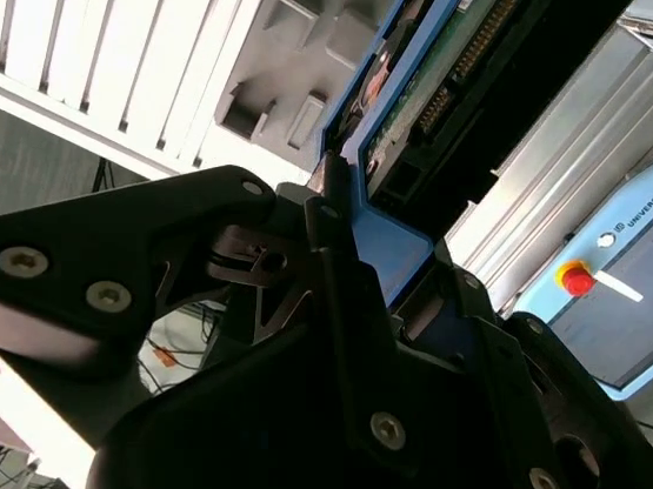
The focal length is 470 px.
Query: How far is the spot at pixel [633, 283] from where the picture was taken?
[A] 49.8 cm
[B] 32.7 cm
Result: [A] 49.8 cm
Query: When you look at this picture and think about how far things are from the camera, which would you say is nearer, the spot at pixel [39, 227] or the spot at pixel [634, 140]?
[A] the spot at pixel [39, 227]
[B] the spot at pixel [634, 140]
Result: [A] the spot at pixel [39, 227]
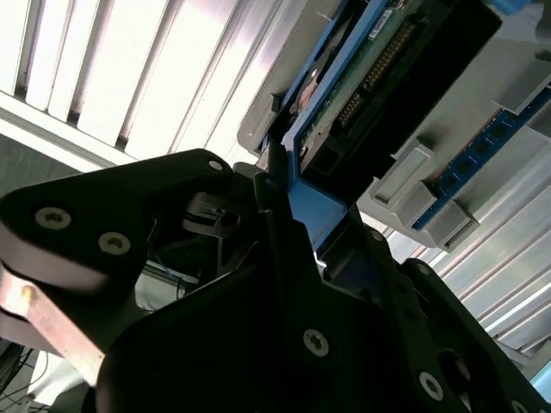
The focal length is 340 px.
Query: How far is the spot at pixel [118, 143] from where the picture was taken?
[A] 18.3 cm
[B] 27.8 cm
[C] 7.9 cm
[D] 12.0 cm
Result: [B] 27.8 cm
Query: When you look at this picture and think about how far things are from the camera, which would you say is nearer, the spot at pixel [480, 59] or the spot at pixel [308, 203]?
[A] the spot at pixel [308, 203]
[B] the spot at pixel [480, 59]
Result: [A] the spot at pixel [308, 203]
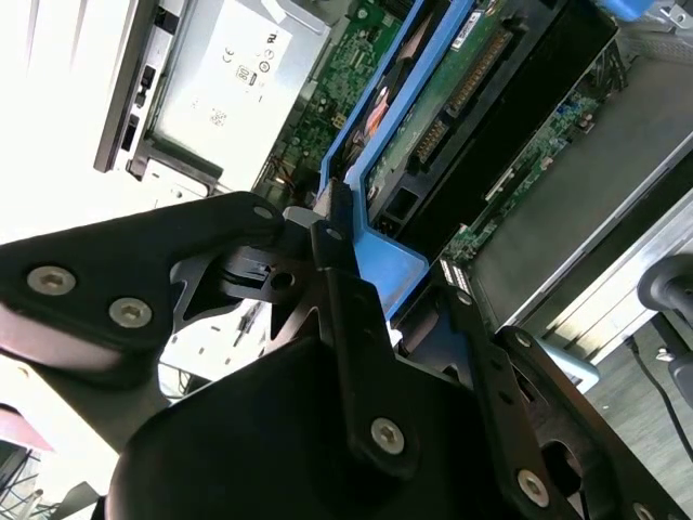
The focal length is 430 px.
Query: How far is the spot at pixel [667, 463] from where the picture was taken?
[A] 403.1 cm
[B] 199.3 cm
Result: [B] 199.3 cm
Query: When you look at this picture and think about how far things are from the camera, which would you say is nearer, the spot at pixel [544, 354] or the spot at pixel [278, 153]?
[A] the spot at pixel [278, 153]
[B] the spot at pixel [544, 354]
Result: [B] the spot at pixel [544, 354]
